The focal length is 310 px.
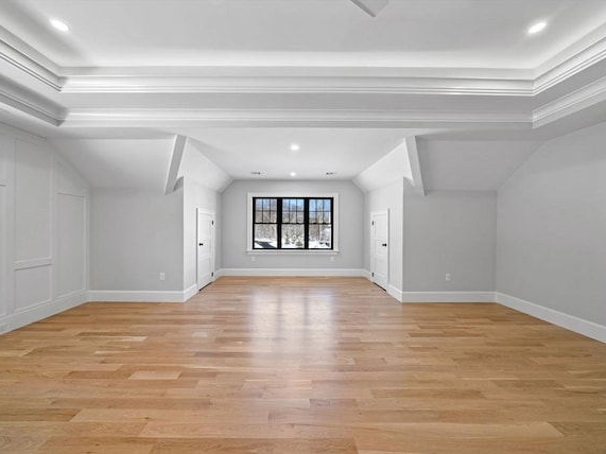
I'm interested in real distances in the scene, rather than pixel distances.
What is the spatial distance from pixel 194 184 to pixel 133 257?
1691 mm

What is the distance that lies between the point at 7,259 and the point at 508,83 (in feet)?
19.6

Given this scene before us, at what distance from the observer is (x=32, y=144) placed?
13.0ft

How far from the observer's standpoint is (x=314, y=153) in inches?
201

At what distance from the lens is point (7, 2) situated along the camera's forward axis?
219 cm

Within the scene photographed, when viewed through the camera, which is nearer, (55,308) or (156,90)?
(156,90)

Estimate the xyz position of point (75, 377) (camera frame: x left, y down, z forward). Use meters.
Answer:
(1.95, 1.29, 2.60)

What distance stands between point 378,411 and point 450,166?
387 cm

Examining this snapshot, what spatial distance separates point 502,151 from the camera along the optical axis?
14.9 ft

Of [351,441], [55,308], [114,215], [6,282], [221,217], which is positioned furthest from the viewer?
[221,217]

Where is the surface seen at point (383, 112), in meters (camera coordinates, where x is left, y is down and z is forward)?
(-0.93, -1.32, 3.62)

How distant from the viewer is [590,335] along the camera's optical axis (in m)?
3.72

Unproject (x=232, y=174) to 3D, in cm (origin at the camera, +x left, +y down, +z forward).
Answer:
(160, -119, 698)

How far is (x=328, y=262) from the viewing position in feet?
25.9

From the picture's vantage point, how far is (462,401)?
7.69 ft

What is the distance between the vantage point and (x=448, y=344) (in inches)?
137

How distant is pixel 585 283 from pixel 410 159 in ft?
8.52

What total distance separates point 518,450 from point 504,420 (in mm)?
288

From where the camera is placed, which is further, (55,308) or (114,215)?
(114,215)

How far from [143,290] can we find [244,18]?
4519 mm

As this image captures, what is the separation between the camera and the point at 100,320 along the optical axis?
412cm

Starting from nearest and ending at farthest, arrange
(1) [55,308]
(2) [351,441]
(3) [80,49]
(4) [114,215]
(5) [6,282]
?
1. (2) [351,441]
2. (3) [80,49]
3. (5) [6,282]
4. (1) [55,308]
5. (4) [114,215]

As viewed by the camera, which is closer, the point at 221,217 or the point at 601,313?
the point at 601,313
